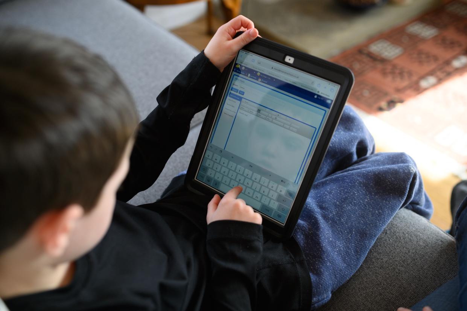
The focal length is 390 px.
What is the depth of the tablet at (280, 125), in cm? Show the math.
Endpoints: (337, 64), (268, 232)
Actual size ≈ 29.0 cm
Apparent size = √((337 - 268)² + (232 - 64)²) = 182 px
Distance from the camera = focal length · actual size / apparent size = 390 · 29.0 / 182 = 62.1 cm
